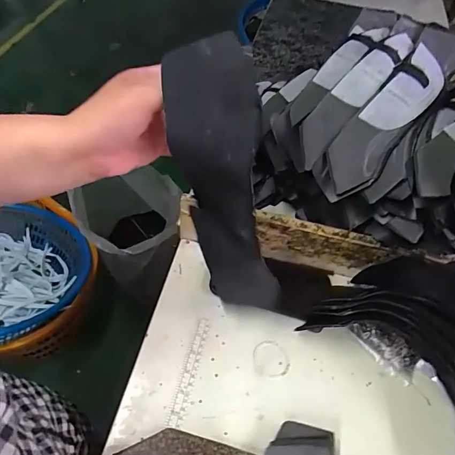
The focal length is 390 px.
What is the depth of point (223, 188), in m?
0.375
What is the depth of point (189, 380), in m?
0.487
